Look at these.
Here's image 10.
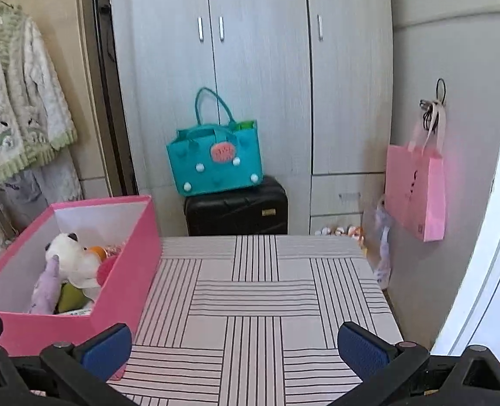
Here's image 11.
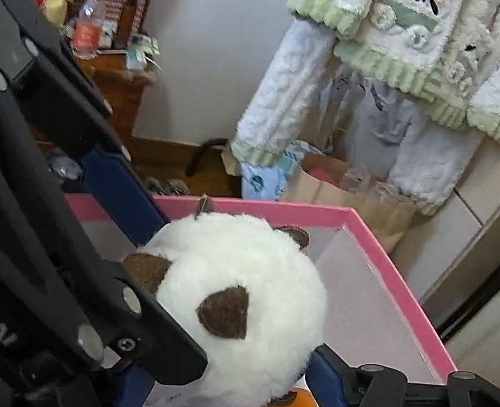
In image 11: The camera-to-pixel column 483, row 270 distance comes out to 104.2 centimetres.
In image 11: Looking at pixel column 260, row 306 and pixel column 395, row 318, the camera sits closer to pixel column 260, row 306.
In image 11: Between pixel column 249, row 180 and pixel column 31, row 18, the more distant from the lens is pixel column 249, row 180.
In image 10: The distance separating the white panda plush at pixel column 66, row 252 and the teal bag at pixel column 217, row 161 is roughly 65.1 centimetres.
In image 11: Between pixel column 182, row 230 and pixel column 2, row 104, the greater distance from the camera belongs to pixel column 182, row 230.
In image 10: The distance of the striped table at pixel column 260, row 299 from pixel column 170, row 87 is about 92.6 centimetres.
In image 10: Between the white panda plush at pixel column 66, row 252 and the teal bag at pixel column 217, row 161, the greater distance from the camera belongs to the teal bag.
